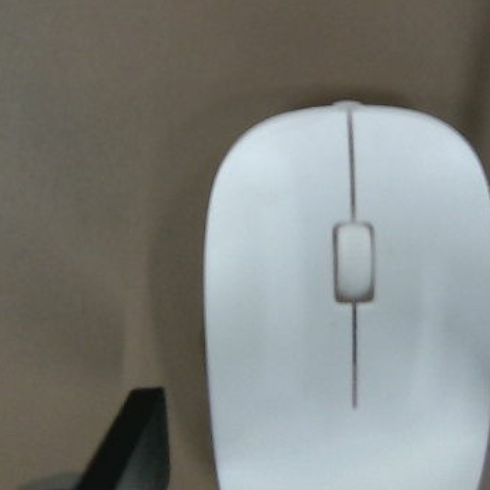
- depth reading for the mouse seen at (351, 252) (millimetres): 124
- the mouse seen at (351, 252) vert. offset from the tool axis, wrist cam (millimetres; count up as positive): +44
